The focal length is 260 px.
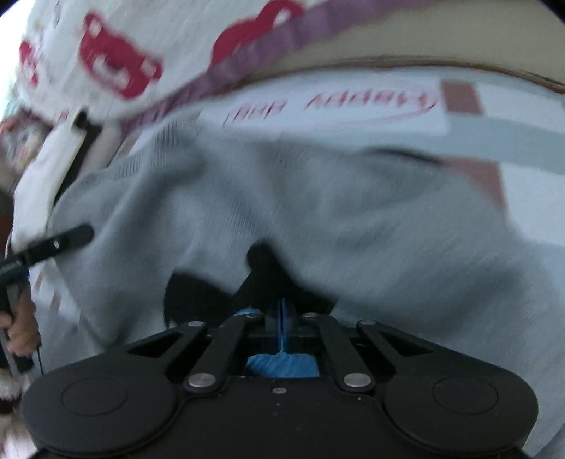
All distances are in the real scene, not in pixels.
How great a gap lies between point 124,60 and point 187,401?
0.60m

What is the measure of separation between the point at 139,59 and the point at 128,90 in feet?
0.38

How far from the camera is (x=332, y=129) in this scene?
0.25 meters

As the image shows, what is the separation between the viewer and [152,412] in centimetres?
4.3

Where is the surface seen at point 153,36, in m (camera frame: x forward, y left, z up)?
(0.311, 0.218, 0.366)

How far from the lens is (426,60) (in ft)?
0.78

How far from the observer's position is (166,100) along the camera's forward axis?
45.7 centimetres

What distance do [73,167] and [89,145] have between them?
71mm

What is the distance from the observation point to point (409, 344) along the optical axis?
2.92 inches

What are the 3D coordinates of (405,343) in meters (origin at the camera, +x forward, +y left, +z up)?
(0.076, -0.042, -0.032)

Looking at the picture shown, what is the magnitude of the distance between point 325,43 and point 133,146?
0.44m

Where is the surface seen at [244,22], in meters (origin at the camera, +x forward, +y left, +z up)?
(0.270, 0.047, 0.317)

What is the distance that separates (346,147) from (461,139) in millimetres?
116

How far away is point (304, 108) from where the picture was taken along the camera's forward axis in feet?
0.95

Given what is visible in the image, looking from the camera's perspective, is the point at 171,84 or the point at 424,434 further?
the point at 171,84

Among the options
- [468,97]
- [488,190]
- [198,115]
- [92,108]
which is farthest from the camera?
[92,108]

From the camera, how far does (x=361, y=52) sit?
0.27 meters

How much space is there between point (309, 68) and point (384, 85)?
0.13 m

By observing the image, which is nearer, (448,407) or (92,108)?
(448,407)

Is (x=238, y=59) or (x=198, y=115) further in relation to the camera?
(x=198, y=115)

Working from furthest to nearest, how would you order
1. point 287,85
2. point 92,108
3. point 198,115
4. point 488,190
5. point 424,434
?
point 92,108
point 198,115
point 287,85
point 488,190
point 424,434

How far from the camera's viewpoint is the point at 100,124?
1.584 ft

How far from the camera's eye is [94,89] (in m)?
0.47
